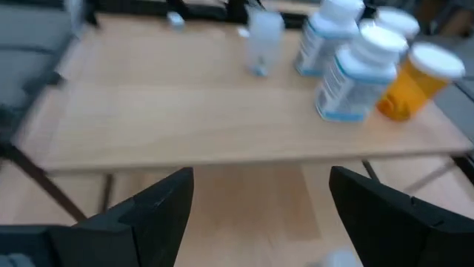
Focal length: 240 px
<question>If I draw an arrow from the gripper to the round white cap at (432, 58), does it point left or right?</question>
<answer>right</answer>
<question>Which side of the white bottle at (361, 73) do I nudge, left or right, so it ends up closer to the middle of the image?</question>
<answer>right</answer>
